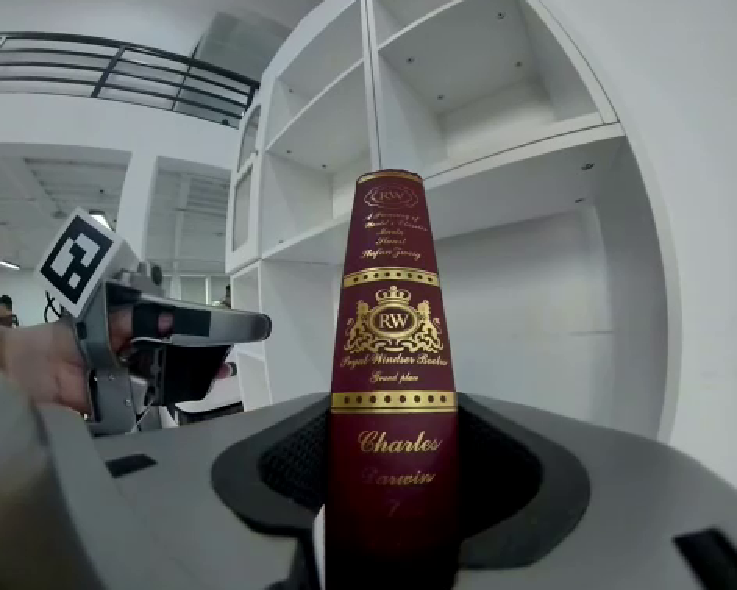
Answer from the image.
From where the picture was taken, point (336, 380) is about 9.9 centimetres away.
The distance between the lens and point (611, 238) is 28.5 centimetres.
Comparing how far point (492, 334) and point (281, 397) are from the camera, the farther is point (281, 397).
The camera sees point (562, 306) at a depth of 35.9 centimetres.
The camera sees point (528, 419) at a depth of 6.8 centimetres.
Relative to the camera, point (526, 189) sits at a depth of 24.8 centimetres.
